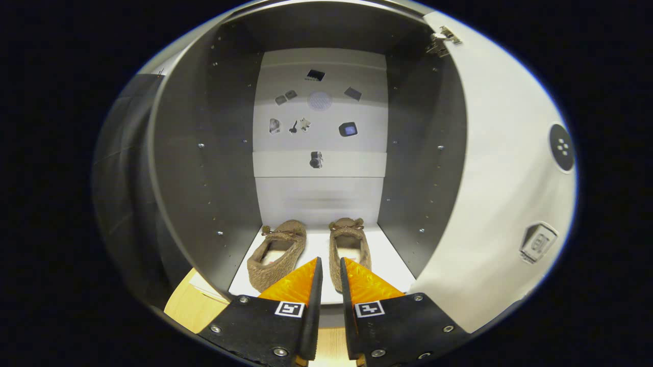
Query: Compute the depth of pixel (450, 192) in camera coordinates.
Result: 7.3 inches
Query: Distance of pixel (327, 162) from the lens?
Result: 16.0 inches
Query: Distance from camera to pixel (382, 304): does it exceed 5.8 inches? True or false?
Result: false
